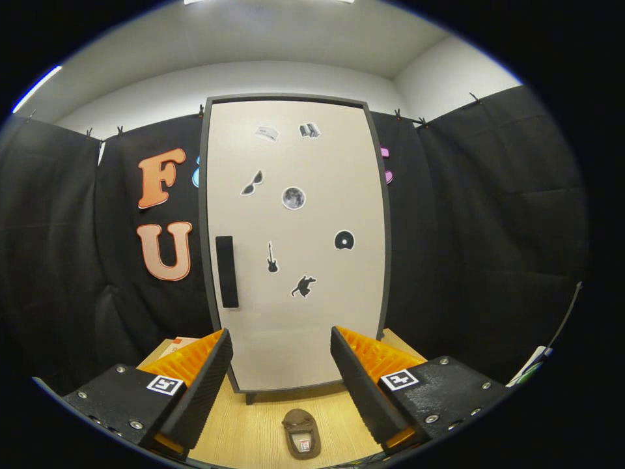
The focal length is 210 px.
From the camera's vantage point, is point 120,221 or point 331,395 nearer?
point 331,395

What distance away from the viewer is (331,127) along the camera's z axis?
0.388 metres

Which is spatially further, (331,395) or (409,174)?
(409,174)

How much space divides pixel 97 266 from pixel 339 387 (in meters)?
1.299

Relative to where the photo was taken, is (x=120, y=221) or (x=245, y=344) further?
(x=120, y=221)

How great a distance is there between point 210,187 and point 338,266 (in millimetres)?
286

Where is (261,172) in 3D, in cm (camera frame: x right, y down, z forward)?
(-8.7, -12.7, 35.7)

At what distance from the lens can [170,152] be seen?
2.677 ft

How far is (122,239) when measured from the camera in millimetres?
764

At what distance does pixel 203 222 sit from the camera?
0.336m

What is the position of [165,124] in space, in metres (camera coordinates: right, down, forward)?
(-0.761, -0.717, 0.811)

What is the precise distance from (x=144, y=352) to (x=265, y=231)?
48.63 inches

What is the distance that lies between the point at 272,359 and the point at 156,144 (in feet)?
3.932

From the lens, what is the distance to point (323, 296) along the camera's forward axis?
1.292 ft

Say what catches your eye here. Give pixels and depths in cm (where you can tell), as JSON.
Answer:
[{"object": "light wooden table", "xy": [245, 436]}, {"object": "small brown shoe", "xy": [301, 433]}, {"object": "closed white sticker-dotted cabinet door", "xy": [297, 312], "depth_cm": 38.2}]

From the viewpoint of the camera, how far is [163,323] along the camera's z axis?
809 millimetres

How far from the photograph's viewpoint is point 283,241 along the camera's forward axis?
372 millimetres

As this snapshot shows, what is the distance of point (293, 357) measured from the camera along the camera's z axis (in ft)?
1.254
